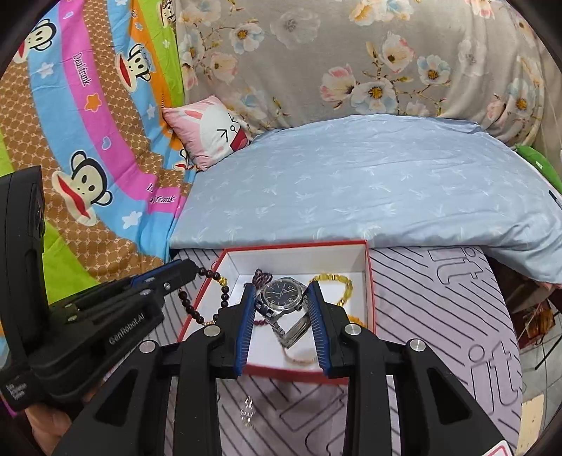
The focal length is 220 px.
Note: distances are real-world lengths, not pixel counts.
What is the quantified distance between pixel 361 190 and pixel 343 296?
0.25 metres

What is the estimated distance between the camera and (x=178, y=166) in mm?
729

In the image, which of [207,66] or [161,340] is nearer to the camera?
[161,340]

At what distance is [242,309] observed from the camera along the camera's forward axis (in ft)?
0.31

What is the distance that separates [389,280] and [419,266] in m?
0.06

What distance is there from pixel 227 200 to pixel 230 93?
0.73m

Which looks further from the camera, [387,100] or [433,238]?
[387,100]

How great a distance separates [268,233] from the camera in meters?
0.41

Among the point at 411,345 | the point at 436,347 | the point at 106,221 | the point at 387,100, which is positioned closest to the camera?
the point at 411,345

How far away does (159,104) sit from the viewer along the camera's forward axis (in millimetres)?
673

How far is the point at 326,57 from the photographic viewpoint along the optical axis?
2.269ft

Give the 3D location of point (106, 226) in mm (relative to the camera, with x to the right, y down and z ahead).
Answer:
(-454, -26, 427)

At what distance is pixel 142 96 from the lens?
1.821 ft

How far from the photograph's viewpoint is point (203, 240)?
1.491ft

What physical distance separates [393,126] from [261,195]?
68.1 centimetres

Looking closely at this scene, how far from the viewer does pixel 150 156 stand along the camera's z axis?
654mm

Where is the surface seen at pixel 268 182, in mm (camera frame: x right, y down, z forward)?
(-38, -150, 592)

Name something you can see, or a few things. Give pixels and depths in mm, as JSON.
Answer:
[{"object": "silver watch", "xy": [281, 292], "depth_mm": 122}]
